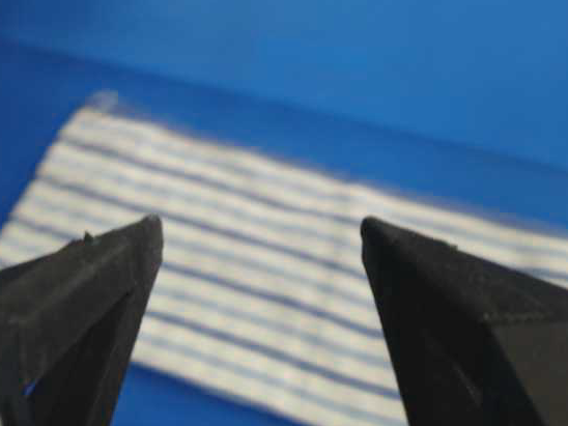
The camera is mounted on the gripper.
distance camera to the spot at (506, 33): 0.396 meters
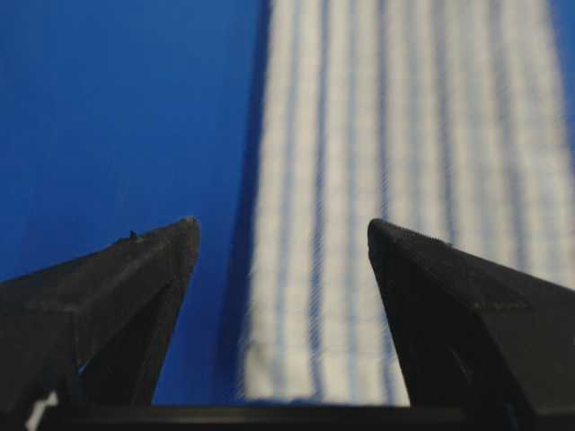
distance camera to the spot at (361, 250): 0.210 meters
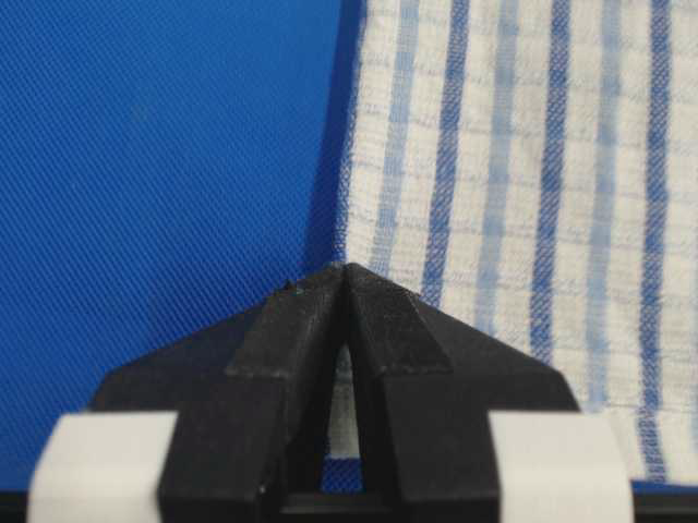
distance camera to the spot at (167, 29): 0.162 meters
